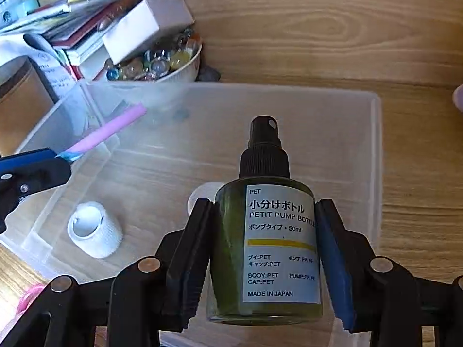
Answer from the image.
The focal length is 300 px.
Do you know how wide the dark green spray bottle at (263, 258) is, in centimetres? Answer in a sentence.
The real-world width of the dark green spray bottle at (263, 258) is close to 3 centimetres.

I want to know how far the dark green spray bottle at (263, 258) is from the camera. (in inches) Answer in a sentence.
The dark green spray bottle at (263, 258) sits 3 inches from the camera.

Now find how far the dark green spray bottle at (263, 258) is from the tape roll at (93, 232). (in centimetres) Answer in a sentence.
In the real scene, the tape roll at (93, 232) and the dark green spray bottle at (263, 258) are separated by 15 centimetres, point to point.

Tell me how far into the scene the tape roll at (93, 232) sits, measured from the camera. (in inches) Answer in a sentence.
In this image, the depth of the tape roll at (93, 232) is roughly 7 inches.

